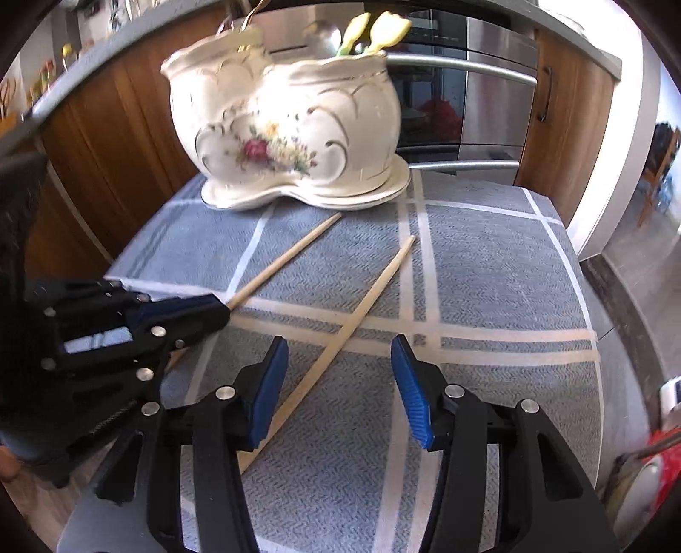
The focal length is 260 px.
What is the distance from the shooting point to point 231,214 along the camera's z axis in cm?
22.2

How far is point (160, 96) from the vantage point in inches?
10.84

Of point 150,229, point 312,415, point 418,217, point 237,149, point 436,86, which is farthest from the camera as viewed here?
point 436,86

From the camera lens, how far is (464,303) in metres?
0.14

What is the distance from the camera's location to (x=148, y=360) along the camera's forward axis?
8.8cm

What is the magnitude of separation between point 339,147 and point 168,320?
13.5 centimetres

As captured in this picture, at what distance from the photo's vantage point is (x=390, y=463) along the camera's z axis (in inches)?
3.70

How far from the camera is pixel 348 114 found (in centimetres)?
12.6

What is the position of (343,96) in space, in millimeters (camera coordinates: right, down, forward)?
(4, -102, 120)

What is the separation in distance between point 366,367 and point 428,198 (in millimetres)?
150

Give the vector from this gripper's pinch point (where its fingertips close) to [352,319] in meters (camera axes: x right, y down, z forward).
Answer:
(0.007, -0.014, 0.013)

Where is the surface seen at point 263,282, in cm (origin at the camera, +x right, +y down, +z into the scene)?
(-4.9, 0.2, 16.8)

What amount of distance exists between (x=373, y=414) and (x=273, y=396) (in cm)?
5.0

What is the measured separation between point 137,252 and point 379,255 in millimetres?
237

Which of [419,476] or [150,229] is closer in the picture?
[419,476]

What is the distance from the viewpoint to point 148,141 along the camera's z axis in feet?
1.08

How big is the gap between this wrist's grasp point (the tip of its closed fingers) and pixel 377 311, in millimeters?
32

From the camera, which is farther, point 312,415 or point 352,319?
point 352,319

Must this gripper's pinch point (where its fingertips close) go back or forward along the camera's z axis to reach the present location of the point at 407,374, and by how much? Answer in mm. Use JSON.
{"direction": "back", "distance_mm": 41}

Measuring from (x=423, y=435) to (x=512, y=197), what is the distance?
0.755 ft

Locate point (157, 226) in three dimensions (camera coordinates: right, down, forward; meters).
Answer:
(-0.197, -0.058, 0.234)

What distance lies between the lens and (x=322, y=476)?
0.09 m

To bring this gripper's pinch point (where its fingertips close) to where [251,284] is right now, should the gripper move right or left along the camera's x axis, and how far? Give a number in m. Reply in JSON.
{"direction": "left", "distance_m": 0.058}

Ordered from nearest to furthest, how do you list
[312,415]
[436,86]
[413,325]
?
[312,415]
[413,325]
[436,86]

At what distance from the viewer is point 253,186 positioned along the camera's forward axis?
0.19 m

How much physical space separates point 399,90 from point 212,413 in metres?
0.49

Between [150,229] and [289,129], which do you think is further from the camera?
[150,229]
